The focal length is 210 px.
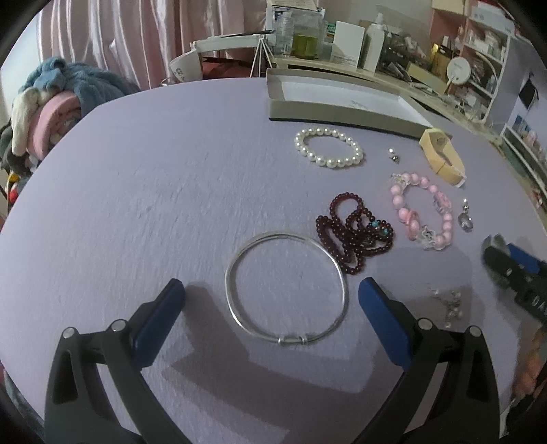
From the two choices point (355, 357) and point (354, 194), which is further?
point (354, 194)

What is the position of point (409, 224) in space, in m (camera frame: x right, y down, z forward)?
(0.104, 0.001, 0.136)

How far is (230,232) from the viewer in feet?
0.45

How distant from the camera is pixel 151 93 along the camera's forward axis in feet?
1.07

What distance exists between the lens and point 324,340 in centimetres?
10.0

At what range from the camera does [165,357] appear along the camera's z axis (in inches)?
3.48

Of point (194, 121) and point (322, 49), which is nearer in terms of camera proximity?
point (194, 121)

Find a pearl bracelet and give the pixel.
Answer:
[328, 147]

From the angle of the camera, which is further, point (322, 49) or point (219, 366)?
point (322, 49)

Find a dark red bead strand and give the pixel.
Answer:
(355, 230)

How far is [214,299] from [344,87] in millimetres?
427

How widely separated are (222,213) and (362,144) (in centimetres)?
17.3

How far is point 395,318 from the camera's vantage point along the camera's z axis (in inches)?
2.74

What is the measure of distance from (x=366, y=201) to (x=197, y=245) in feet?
0.44

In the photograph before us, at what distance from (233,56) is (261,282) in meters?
0.93

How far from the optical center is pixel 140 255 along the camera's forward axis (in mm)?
124

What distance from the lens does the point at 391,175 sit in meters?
0.18

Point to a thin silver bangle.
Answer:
(287, 288)

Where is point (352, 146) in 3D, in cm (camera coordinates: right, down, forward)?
(8.5, -8.2, 20.2)

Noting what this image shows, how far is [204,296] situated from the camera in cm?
11.2
